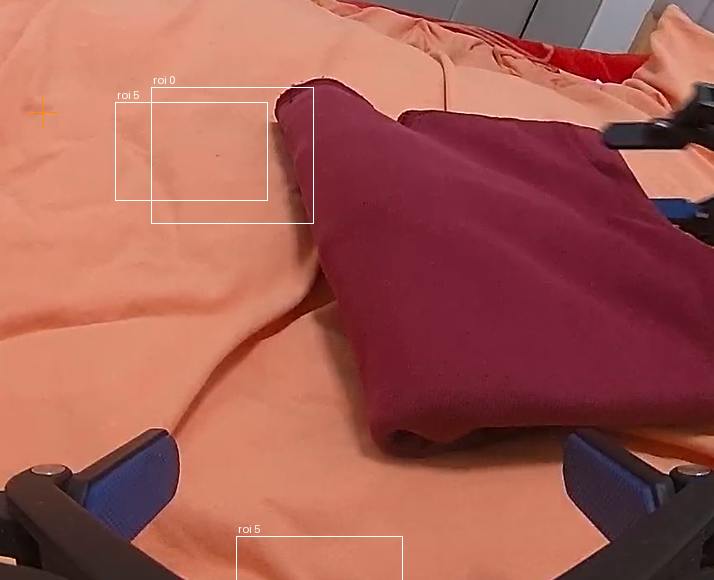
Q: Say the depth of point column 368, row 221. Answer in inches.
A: 10.7 inches.
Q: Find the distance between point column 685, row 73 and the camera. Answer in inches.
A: 30.3 inches.
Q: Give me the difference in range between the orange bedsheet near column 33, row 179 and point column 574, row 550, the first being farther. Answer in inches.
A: 4.4 inches.
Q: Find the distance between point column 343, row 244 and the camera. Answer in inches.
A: 10.8 inches.
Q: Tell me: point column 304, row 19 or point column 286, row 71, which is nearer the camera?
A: Point column 286, row 71.
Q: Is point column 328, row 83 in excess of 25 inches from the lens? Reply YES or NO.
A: NO.
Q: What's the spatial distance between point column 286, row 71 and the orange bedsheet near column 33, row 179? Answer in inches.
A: 8.7 inches.
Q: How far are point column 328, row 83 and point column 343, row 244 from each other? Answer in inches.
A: 6.0 inches.
